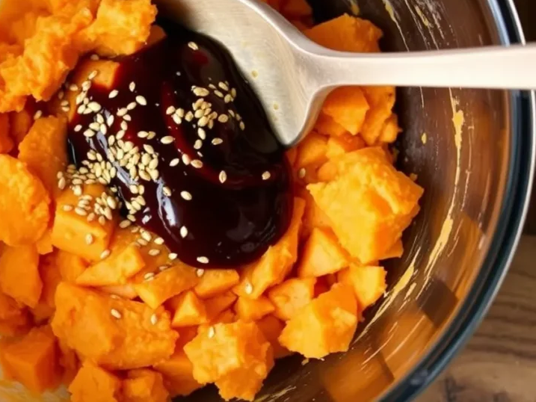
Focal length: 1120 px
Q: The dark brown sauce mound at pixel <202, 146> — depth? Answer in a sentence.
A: The depth at the dark brown sauce mound at pixel <202, 146> is 12.7 inches.
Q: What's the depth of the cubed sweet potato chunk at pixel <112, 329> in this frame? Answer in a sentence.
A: The camera sees the cubed sweet potato chunk at pixel <112, 329> at a depth of 12.3 inches.
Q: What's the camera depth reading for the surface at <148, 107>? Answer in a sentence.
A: The camera sees the surface at <148, 107> at a depth of 12.8 inches.
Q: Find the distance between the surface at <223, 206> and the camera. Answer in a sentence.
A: The surface at <223, 206> lies at roughly 12.7 inches from the camera.
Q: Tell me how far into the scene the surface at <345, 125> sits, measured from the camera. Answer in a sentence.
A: The surface at <345, 125> appears at a camera distance of 12.8 inches.
